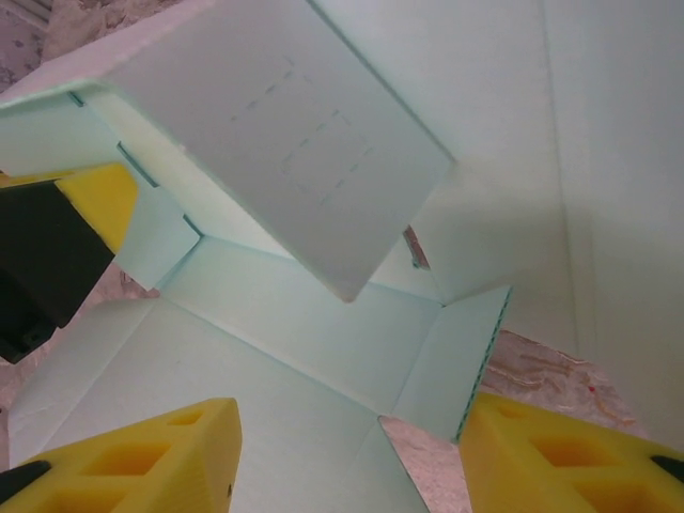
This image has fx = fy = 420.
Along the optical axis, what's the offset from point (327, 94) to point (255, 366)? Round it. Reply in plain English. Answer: The additional distance from the camera to point (255, 366), beyond point (327, 94), is 0.09 meters.
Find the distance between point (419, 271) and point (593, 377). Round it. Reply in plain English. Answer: A string stretched from point (419, 271) to point (593, 377) would measure 0.12 meters.
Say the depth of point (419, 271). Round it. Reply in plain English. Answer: The z-distance from the camera to point (419, 271) is 0.13 meters.
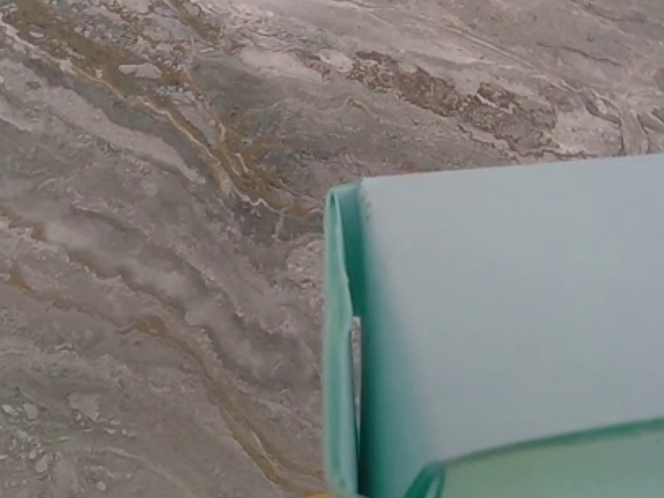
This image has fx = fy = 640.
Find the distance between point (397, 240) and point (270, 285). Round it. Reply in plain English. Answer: A string stretched from point (397, 240) to point (270, 285) would measure 0.17 meters.
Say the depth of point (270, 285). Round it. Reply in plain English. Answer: The z-distance from the camera to point (270, 285) is 0.25 meters.
